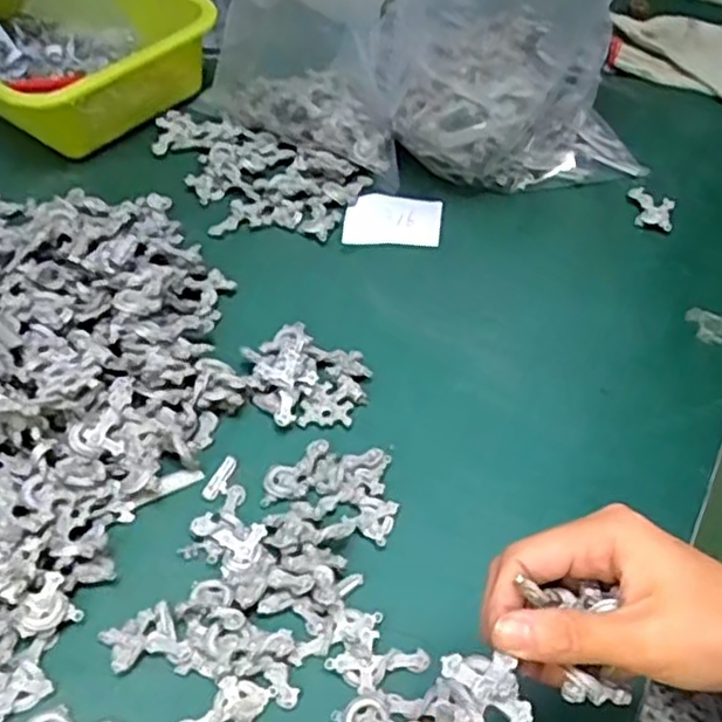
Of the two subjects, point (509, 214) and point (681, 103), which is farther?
point (681, 103)

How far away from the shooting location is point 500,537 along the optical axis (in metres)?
0.45

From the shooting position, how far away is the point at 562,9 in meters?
0.67

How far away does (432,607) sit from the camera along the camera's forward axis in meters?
0.42

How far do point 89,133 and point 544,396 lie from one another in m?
0.44

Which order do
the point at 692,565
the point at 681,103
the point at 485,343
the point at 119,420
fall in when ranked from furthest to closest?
the point at 681,103 → the point at 485,343 → the point at 119,420 → the point at 692,565

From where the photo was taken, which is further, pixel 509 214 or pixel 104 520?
pixel 509 214

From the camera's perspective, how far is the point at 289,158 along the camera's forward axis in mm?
688

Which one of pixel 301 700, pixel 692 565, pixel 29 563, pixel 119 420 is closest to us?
pixel 692 565

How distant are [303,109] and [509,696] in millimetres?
551

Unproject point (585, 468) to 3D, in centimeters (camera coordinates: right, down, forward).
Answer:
(14.4, 6.9, 47.0)

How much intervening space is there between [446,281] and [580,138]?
189mm

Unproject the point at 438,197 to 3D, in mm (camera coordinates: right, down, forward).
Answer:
(69, -133, 651)

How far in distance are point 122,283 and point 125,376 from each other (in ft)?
0.23

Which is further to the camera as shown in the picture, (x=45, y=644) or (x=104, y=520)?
(x=104, y=520)

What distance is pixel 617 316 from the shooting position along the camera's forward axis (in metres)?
0.55

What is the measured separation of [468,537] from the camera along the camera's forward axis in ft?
1.48

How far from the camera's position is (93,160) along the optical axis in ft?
2.34

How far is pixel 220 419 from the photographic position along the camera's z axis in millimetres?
514

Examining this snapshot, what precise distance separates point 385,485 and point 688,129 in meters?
0.47

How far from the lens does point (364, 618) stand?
408mm

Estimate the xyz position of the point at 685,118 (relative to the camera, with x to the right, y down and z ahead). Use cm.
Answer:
(30.4, -22.4, 70.1)

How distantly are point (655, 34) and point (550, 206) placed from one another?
0.832ft
